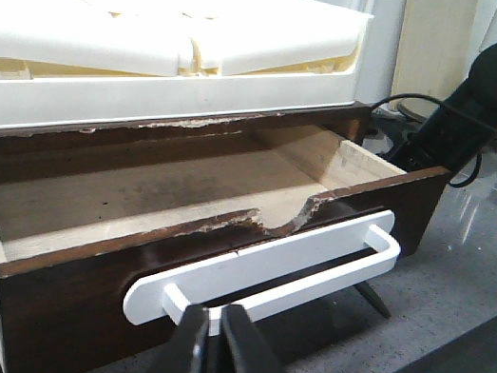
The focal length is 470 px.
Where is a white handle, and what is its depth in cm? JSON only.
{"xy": [156, 295], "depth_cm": 23.5}
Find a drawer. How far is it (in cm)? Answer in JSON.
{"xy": [69, 224], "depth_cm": 33.9}
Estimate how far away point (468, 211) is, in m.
0.728
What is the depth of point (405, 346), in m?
0.456
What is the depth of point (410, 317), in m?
0.495
